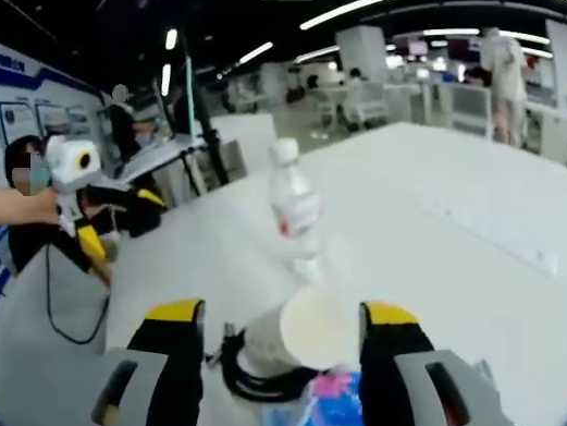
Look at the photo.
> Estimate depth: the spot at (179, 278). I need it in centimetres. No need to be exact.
35 cm from the camera.
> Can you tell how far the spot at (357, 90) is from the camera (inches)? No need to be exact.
Its depth is about 105 in.
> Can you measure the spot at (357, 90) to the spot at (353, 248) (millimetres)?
It's about 2999 mm.
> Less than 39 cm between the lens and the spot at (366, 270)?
yes
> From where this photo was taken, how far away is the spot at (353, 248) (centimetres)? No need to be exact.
Somewhere near 33 cm.
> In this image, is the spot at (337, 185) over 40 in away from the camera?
no
